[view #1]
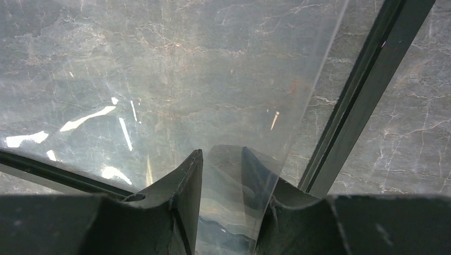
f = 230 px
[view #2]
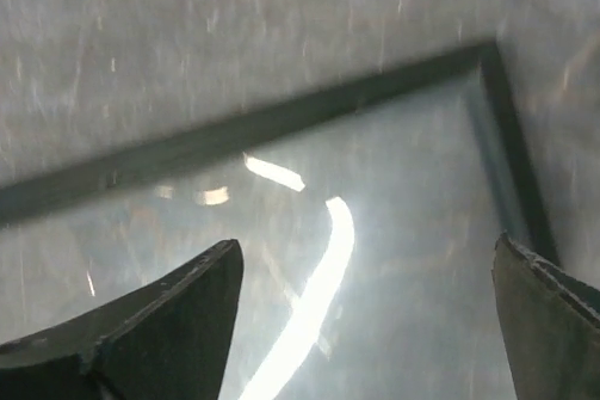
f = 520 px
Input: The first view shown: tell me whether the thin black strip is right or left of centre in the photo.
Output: Right
